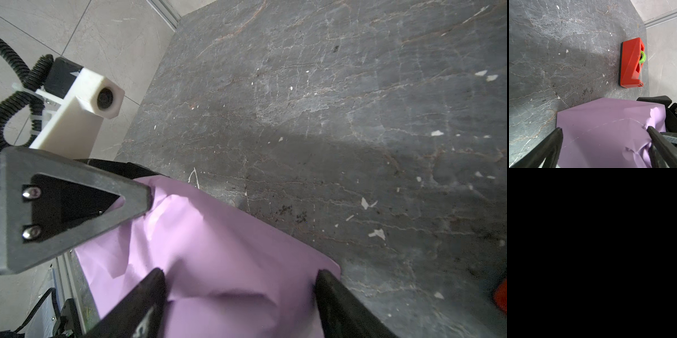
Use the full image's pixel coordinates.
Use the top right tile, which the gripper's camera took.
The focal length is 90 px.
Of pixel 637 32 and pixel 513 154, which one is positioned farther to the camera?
pixel 637 32

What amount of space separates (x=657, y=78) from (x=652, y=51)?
189 millimetres

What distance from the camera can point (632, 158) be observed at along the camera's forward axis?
2.81 inches

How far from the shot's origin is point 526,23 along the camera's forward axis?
0.439ft

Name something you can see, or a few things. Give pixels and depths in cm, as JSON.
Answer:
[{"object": "green roll", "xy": [642, 57], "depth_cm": 28.2}, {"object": "red tape dispenser", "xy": [630, 64], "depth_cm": 28.8}]

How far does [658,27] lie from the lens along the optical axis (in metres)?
0.593

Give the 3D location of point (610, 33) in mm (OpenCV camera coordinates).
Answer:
(53, -144, 275)

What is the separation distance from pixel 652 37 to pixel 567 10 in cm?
68.8

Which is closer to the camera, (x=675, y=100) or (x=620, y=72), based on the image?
(x=620, y=72)

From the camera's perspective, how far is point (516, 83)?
0.418ft

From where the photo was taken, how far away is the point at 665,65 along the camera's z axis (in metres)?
0.586

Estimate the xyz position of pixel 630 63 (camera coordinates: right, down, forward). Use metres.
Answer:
(0.122, -0.061, 0.287)

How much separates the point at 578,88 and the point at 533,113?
0.079 m

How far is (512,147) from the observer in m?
0.125

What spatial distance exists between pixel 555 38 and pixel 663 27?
745 millimetres

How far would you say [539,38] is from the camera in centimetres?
14.4

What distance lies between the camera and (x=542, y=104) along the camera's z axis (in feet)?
0.484

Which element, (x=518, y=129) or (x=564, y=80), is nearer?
(x=518, y=129)
